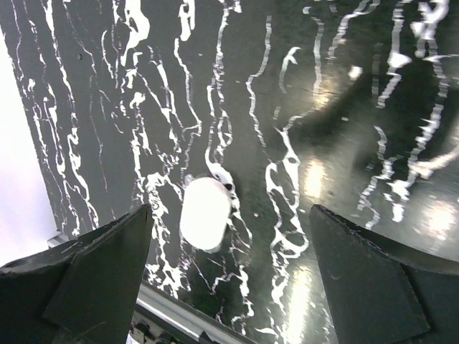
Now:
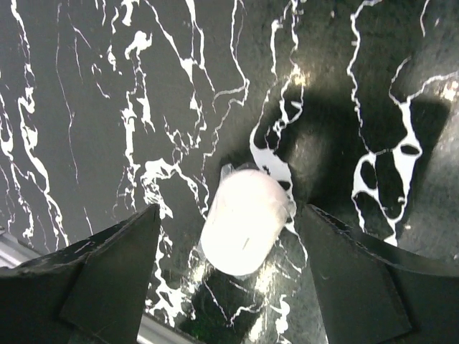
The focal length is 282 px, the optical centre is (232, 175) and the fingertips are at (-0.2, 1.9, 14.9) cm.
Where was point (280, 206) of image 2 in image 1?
[224, 200]
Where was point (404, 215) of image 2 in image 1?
[299, 203]
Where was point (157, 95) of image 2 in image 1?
[150, 131]
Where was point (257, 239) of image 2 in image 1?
[213, 223]
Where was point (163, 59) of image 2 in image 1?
[152, 108]
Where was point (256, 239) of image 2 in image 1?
[213, 223]
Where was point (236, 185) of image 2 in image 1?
[195, 188]
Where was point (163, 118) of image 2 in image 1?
[155, 145]
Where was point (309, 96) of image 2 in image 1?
[234, 129]
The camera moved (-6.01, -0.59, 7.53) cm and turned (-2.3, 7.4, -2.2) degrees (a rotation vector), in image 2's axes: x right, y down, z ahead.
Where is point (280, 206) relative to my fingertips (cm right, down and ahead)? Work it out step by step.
Same point in image 1: (224, 200)
Lens distortion: small
Without the rotation = (224, 200) rotated by (2.3, -7.4, 2.2) degrees = (187, 188)
Shift in x = 187 - 280 = -93 px
Pixels from centre = 187 - 232 = -45 px
Depth = (focal length * move right - pixels from centre * move ahead) / shift = (282 * (-6.01) - (-45) * 7.53) / (-93) = (-1694.82 - (-338.85)) / (-93) = -1355.97 / (-93) = 14.6 cm
Right of the camera = (x - centre x) * depth / focal length = (280 - 232) * 14.6 / 282 = 2.5 cm
Down from the camera = (y - centre y) * depth / focal length = (206 - 175) * 14.6 / 282 = 1.6 cm
Offset = (right, down, depth) - fingertips = (2.5, 1.6, 14.6) - (-0.2, 1.9, 14.9) = (2.7, -0.3, -0.3) cm
Would closing now pinch that exact spot? maybe
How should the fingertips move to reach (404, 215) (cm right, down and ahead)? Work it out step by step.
Same point in image 1: (299, 203)
Lens distortion: small
Without the rotation = (299, 203) rotated by (2.3, -7.4, 2.2) degrees = (260, 193)
Shift in x = 260 - 404 = -144 px
Pixels from centre = 260 - 232 = 28 px
Depth = (focal length * move right - pixels from centre * move ahead) / shift = (282 * (-6.01) - 28 * 7.53) / (-144) = (-1694.82 - 210.84) / (-144) = -1905.66 / (-144) = 13.2 cm
Right of the camera = (x - centre x) * depth / focal length = (404 - 232) * 13.2 / 282 = 8.1 cm
Down from the camera = (y - centre y) * depth / focal length = (215 - 175) * 13.2 / 282 = 1.9 cm
Offset = (right, down, depth) - fingertips = (8.1, 1.9, 13.2) - (-0.2, 1.9, 14.9) = (8.3, 0.0, -1.7) cm
Would closing now pinch that exact spot? no
